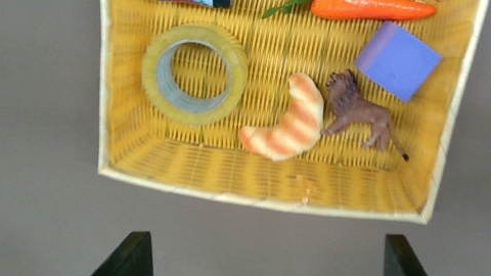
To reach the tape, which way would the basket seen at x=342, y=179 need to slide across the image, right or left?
left
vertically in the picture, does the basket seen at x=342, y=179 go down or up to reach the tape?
up
